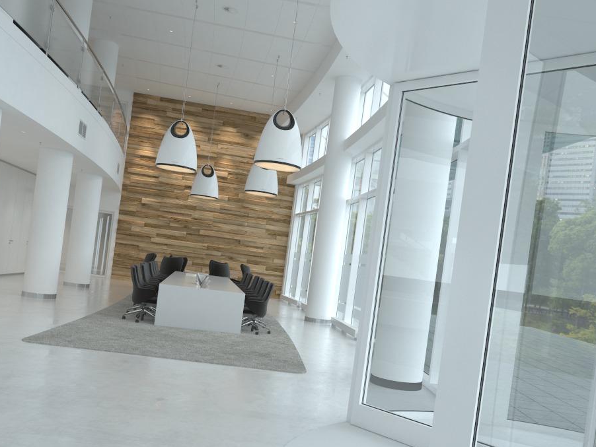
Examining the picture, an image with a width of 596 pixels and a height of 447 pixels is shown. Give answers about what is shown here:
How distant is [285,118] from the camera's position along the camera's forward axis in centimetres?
2054

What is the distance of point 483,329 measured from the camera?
7.24ft

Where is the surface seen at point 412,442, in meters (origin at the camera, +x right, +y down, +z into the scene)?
(0.95, 1.81, 4.71)

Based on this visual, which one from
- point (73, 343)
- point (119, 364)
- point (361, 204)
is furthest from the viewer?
point (361, 204)

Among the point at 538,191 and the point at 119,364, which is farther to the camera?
the point at 119,364

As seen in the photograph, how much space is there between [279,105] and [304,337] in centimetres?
1127

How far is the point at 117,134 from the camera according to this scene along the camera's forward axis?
1705 centimetres

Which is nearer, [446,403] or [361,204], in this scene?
[446,403]

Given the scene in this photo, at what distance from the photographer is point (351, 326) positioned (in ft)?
40.5

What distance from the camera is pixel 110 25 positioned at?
49.8 ft

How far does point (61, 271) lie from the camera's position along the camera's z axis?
20.9 meters

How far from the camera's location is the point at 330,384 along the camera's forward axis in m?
6.90

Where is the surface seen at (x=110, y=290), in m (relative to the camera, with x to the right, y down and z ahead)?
(-5.13, 1.85, 16.05)

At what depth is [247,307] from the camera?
10601 millimetres

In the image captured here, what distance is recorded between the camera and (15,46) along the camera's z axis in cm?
854

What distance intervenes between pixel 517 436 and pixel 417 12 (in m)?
2.85

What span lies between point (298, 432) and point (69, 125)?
8.60m

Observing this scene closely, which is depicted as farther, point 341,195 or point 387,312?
point 341,195

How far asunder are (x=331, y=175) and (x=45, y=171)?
646 cm

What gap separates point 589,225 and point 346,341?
952 cm

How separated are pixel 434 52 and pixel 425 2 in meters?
0.82

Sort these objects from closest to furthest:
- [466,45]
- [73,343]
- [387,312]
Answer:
1. [466,45]
2. [387,312]
3. [73,343]

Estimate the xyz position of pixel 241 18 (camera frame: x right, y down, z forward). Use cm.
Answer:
(-127, -459, 1364)
